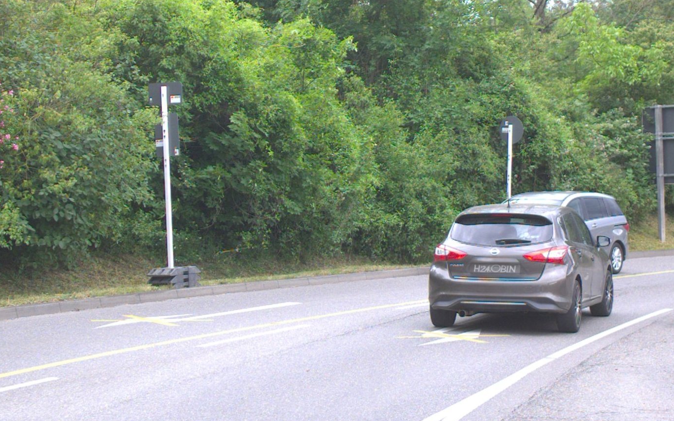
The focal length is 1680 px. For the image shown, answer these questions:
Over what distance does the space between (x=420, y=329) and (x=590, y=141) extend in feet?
70.0

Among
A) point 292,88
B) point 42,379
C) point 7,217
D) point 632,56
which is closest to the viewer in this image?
point 42,379

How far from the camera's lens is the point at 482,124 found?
36.2 metres

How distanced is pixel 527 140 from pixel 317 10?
208 inches

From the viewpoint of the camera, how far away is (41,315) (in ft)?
68.5

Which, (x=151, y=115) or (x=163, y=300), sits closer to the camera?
(x=163, y=300)

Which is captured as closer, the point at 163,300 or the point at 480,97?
the point at 163,300

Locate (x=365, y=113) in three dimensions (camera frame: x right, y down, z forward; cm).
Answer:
(58, -195, 3418)

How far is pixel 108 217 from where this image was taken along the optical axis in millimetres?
23956

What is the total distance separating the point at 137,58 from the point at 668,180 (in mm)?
20968

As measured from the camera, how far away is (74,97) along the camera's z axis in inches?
902

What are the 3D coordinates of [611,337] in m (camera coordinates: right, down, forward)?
(3.22, 1.48, 19.78)

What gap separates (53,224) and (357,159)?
8.90 meters

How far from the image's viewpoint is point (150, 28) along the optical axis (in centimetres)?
2698

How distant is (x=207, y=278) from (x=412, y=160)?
9401 millimetres

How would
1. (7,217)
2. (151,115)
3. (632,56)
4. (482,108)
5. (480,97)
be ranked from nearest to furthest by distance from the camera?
(7,217)
(151,115)
(482,108)
(480,97)
(632,56)

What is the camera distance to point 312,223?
99.1ft

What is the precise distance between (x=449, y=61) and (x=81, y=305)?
54.6 ft

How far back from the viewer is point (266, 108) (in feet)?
91.5

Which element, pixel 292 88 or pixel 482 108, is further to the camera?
pixel 482 108

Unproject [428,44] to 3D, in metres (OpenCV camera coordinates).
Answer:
(2.03, -3.66, 37.40)

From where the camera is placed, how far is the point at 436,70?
36.6 metres

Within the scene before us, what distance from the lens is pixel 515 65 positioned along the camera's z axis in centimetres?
3926
